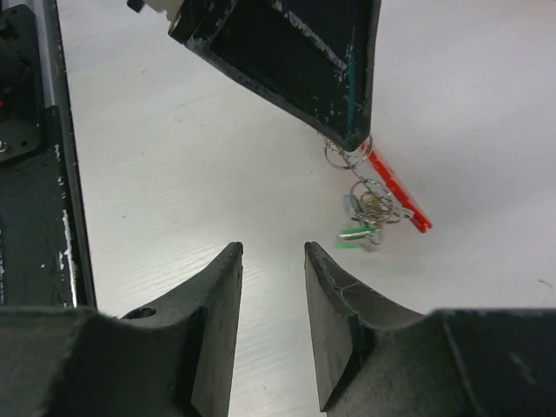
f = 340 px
Is the separation between the surface at column 414, row 57 and the camera under 0.21 m? -> No.
Is the separation between the surface at column 378, row 108 and the camera under 0.1 m? -> No.
Is the separation between the surface at column 89, row 193 and the camera under 0.37 m? -> Yes.
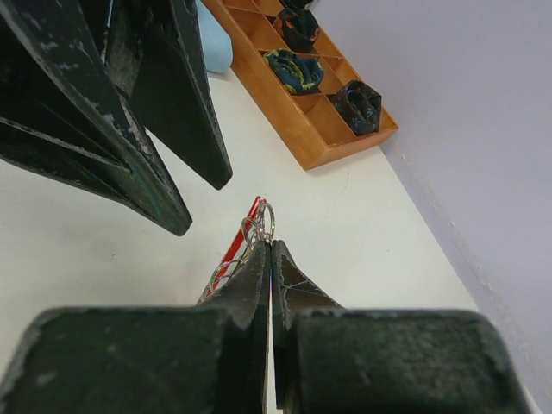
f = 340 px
Is the separation between the surface at column 325, row 186 and the camera under 0.31 m? -> No.
Is the separation between the surface at column 291, row 78 and the camera under 0.2 m? -> No.
Is the separation between the surface at column 428, row 131 and the camera under 0.3 m? -> No.
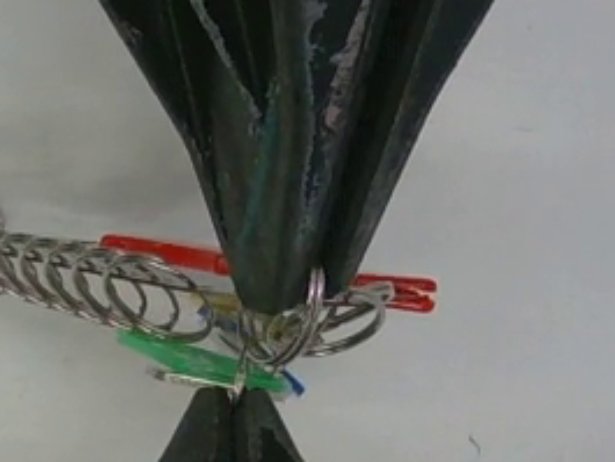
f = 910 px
Is the separation between the surface at column 70, row 212 and the camera under 0.2 m? -> No.
Is the separation between the surface at column 595, row 381 and the camera under 0.59 m? -> Yes.
Is the separation between the surface at column 611, row 391 and the camera under 0.3 m? -> No.
